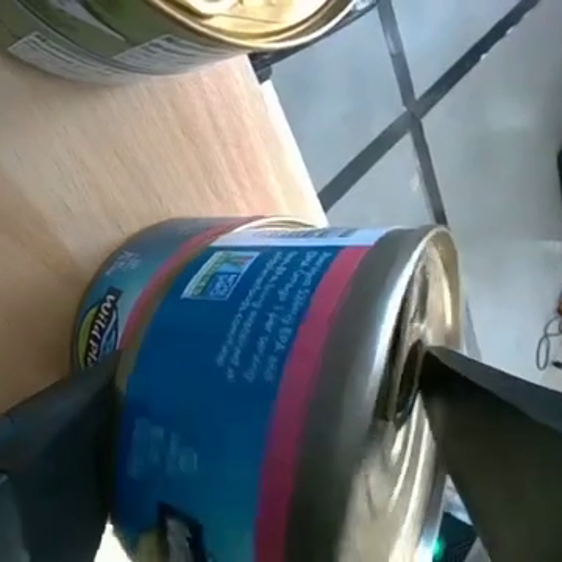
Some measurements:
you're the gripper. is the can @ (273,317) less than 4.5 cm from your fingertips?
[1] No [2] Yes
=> [2]
